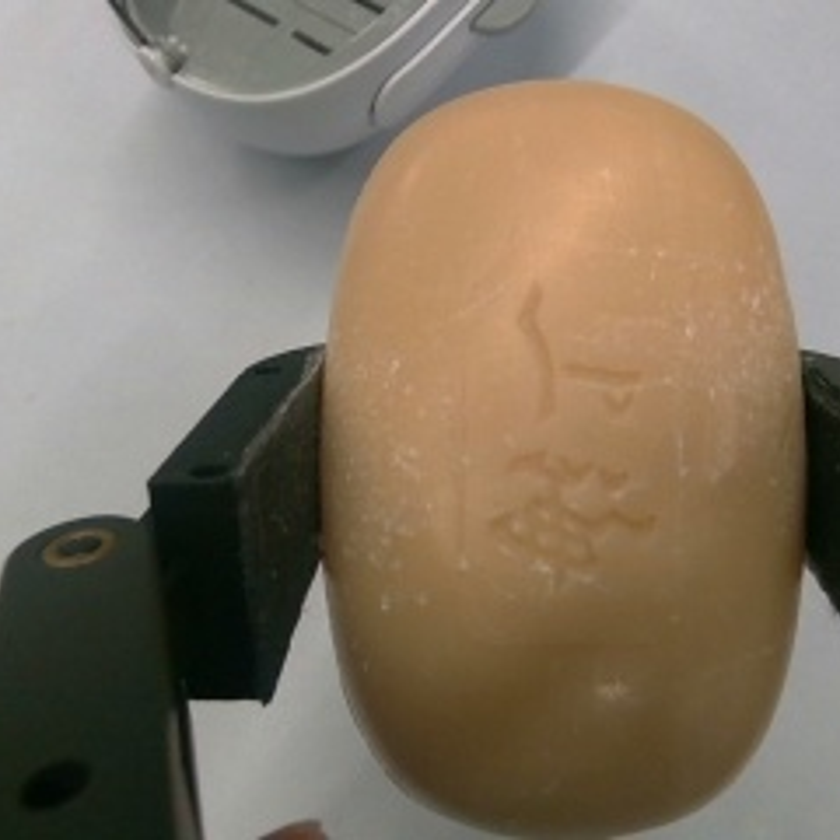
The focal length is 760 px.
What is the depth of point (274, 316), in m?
0.208
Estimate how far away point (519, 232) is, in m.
0.082
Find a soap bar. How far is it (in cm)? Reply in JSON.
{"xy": [565, 449], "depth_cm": 7.7}
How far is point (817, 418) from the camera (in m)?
0.093
